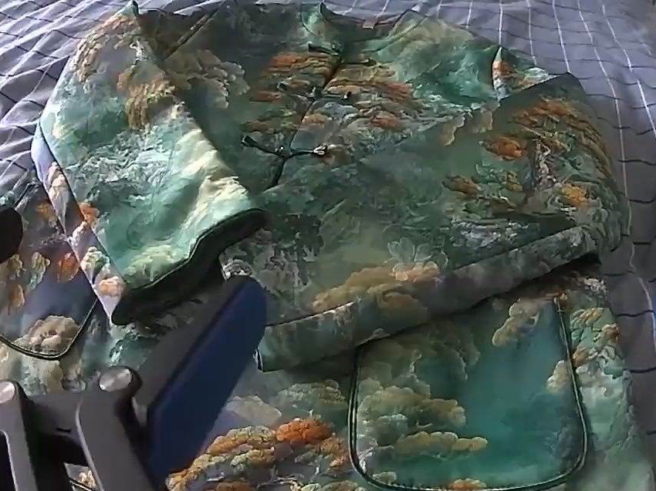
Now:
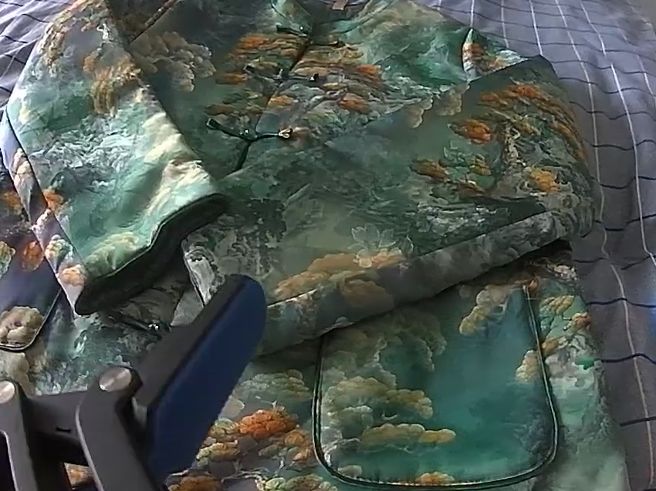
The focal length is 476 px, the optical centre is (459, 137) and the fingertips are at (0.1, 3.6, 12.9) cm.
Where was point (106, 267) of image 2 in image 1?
[143, 279]
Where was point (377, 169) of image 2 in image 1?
[411, 186]
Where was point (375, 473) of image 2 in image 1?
[409, 479]
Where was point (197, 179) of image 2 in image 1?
[234, 195]
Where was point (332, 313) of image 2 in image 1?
[369, 325]
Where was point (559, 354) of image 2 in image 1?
[589, 364]
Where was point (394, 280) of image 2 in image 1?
[429, 293]
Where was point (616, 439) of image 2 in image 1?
[643, 447]
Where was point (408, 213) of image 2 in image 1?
[442, 228]
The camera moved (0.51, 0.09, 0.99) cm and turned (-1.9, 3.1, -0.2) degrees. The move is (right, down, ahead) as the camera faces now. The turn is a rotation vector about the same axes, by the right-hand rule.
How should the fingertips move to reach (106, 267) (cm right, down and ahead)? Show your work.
In image 1: (143, 279)
Lens distortion: too large to triangulate
Estimated depth ≈ 24.1 cm
Right of the camera ≈ -23.3 cm
Down from the camera ≈ 8.6 cm
Offset = (right, down, depth) − fingertips = (-23.3, 8.6, 24.1) − (0.1, 3.6, 12.9) = (-23.4, 5.0, 11.2) cm
Between the fingers? no
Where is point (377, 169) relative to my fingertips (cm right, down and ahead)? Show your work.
In image 1: (411, 186)
Lens distortion: small
Corrected for the turn = (411, 186) rotated by (1.9, -3.1, 0.2) degrees = (385, 170)
Parallax in x = 385 − 377 = 8 px, too small to triangulate
Estimated depth ≈ 37.0 cm
Right of the camera = (x − centre x) × depth ÷ focal length = (377 − 459) × 37.0 ÷ 476 = -6.4 cm
Down from the camera = (y − centre y) × depth ÷ focal length = (169 − 137) × 37.0 ÷ 476 = 2.5 cm
Offset = (right, down, depth) − fingertips = (-6.4, 2.5, 37.0) − (0.1, 3.6, 12.9) = (-6.5, -1.1, 24.1) cm
Between the fingers? no
